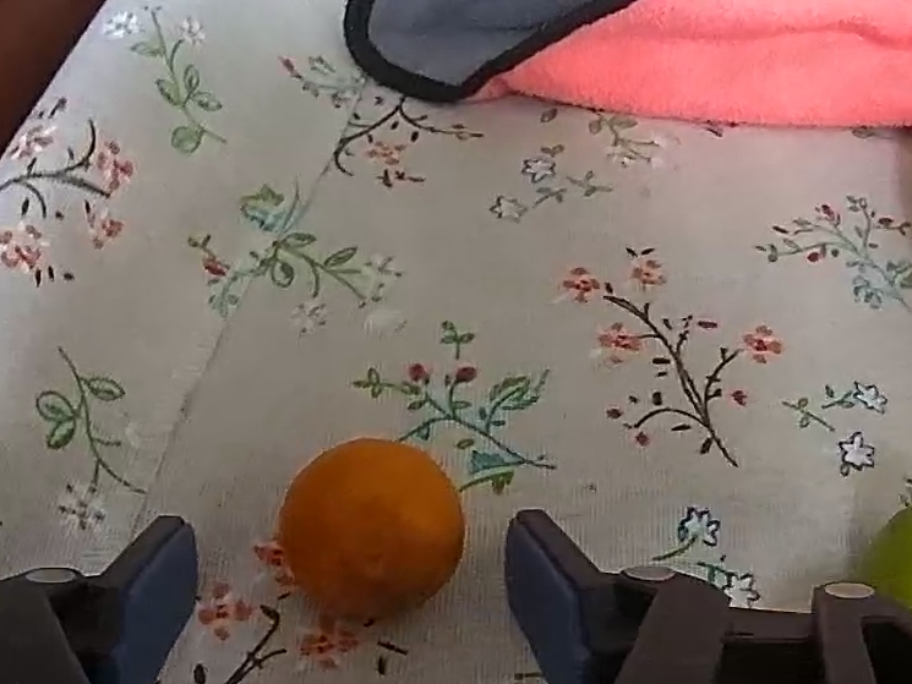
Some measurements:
Operator: How wide is the orange located at [371, 520], for grasping purposes?
Robot: approximately 0.032 metres
Operator: How much distance separates the camera from the orange located at [371, 520]?
Robot: approximately 0.146 metres
